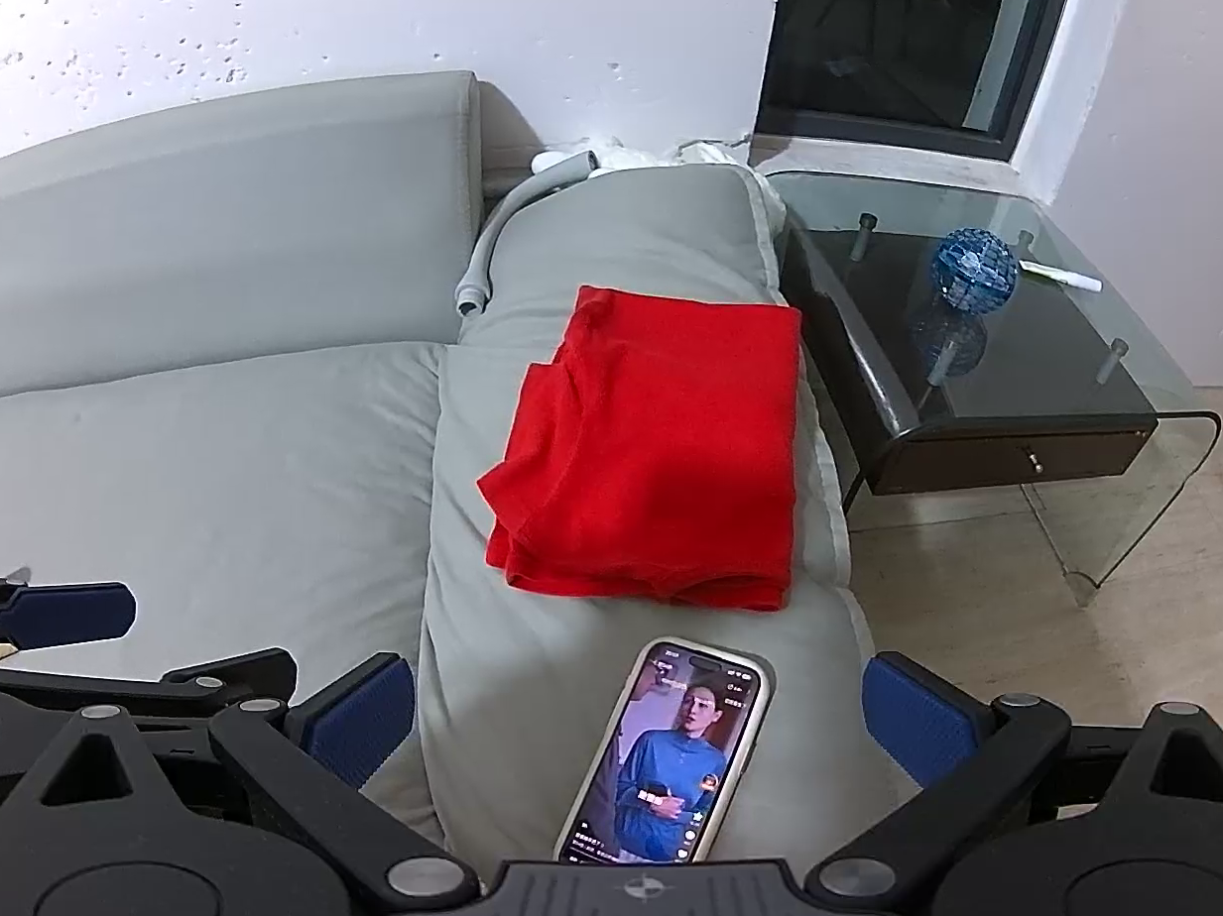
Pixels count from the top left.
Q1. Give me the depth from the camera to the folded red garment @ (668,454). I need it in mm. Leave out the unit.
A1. 459

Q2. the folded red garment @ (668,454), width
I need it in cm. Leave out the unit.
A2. 18.7

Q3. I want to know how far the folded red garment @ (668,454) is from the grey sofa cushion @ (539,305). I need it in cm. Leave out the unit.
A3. 18.7

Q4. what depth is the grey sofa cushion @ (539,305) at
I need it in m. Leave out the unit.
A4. 0.563

